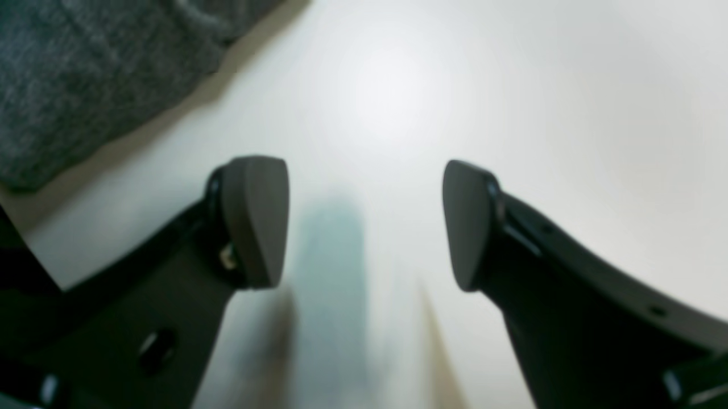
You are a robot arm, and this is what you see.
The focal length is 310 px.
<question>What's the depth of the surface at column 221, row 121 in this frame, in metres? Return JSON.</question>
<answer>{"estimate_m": 0.166}</answer>
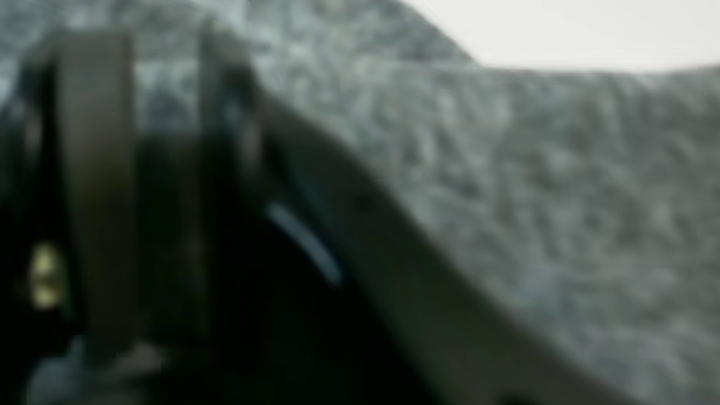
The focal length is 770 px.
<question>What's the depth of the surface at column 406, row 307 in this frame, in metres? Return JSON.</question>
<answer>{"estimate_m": 0.071}</answer>
